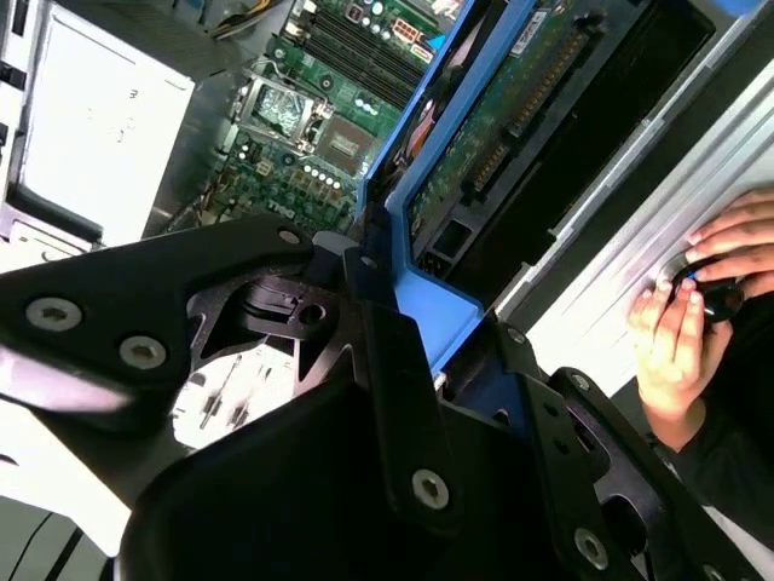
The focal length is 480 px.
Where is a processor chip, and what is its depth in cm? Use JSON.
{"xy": [345, 144], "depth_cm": 41.9}
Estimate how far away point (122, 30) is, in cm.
26.4
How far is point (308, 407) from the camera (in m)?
0.078
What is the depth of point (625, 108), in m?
0.107
